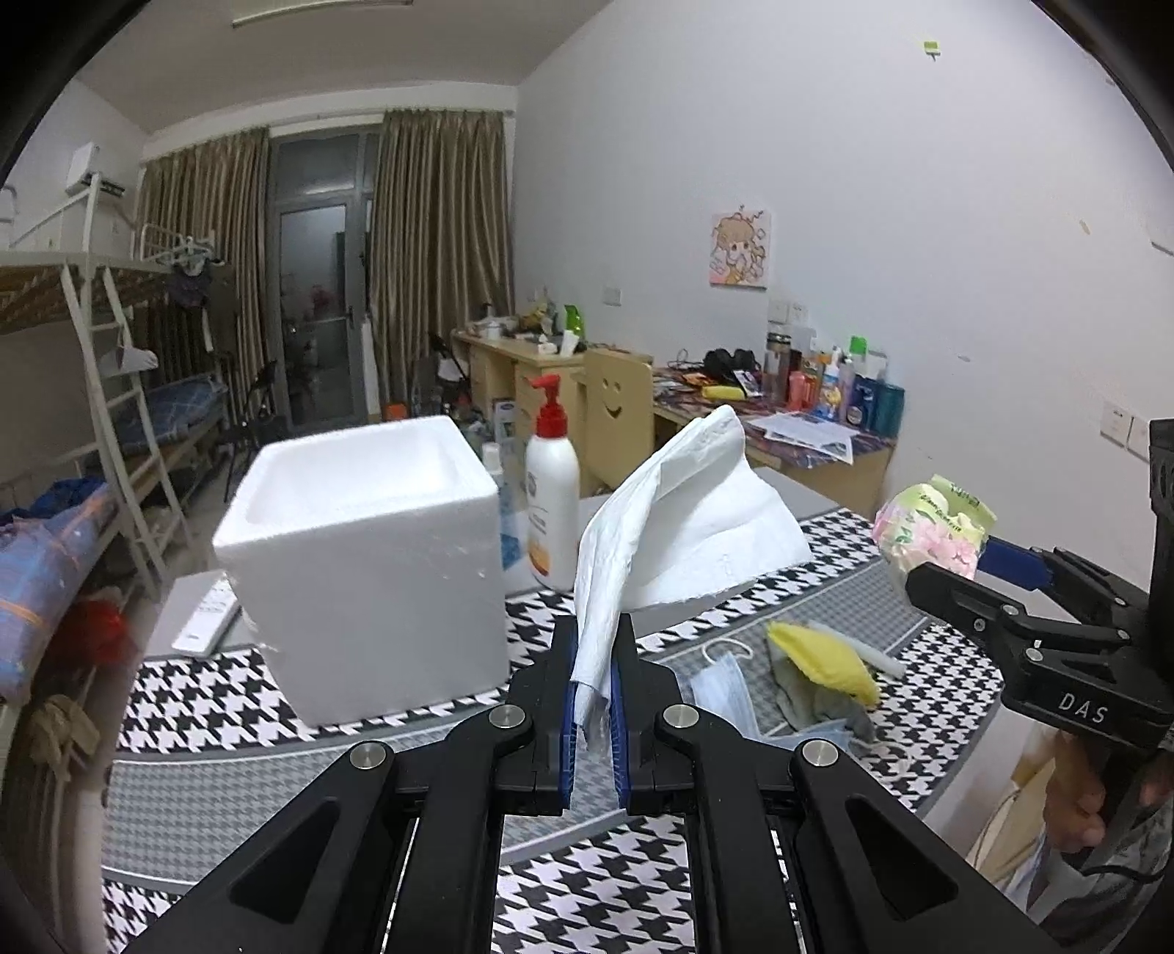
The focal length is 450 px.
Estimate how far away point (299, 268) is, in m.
2.735
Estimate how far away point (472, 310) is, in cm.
345.1
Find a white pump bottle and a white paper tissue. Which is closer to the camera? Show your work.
White pump bottle: pixel (552, 491), depth ≈ 38.6 cm
White paper tissue: pixel (683, 513), depth ≈ 14.0 cm
Comparison: 14.0 < 38.6
Closer to the camera: white paper tissue
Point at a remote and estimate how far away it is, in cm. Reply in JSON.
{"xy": [210, 617], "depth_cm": 31.4}
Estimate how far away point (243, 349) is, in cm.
259.4
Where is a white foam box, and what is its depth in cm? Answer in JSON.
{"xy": [360, 558], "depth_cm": 22.6}
